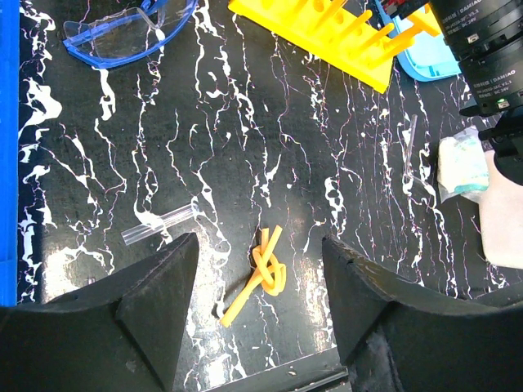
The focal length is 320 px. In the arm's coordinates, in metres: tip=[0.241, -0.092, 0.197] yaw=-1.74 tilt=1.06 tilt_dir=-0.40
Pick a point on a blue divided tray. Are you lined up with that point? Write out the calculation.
Blue divided tray: pixel (10, 126)
Spot straight below the gripper: (186, 242)
Error right in the image ≈ -0.153 m
Error up in the image ≈ 0.092 m
Image right, in the arm's axes = (cos(yaw), sin(yaw)) = (cos(-1.74), sin(-1.74)) = (-0.168, -0.986)
Image up, in the arm's axes = (-sin(yaw), cos(yaw)) = (0.986, -0.168)
Move = error right × image right + error up × image up = -0.153 × (-0.168, -0.986) + 0.092 × (0.986, -0.168) = (0.116, 0.135) m
Target = tip + move = (0.241, -0.092) + (0.116, 0.135) = (0.357, 0.043) m
Length of the move = √(0.116² + 0.135²) = 0.178 m
Lined up (within 0.02 m)? 0.178 ≥ 0.02, so no
